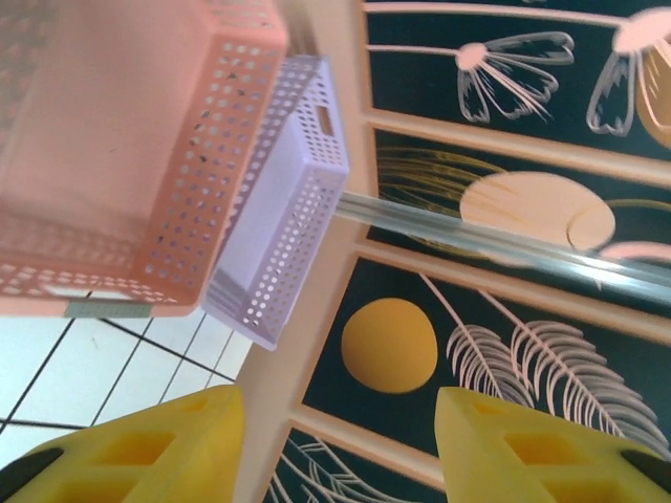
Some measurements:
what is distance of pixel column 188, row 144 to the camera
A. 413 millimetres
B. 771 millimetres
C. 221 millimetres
A
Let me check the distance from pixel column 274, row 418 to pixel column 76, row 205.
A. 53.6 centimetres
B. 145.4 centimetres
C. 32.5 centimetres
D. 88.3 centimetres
A
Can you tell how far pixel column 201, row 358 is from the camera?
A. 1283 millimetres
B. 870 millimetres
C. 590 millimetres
C
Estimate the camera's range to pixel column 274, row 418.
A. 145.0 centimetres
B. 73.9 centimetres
B
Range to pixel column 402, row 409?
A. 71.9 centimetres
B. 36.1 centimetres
A
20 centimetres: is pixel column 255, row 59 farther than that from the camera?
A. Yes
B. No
A
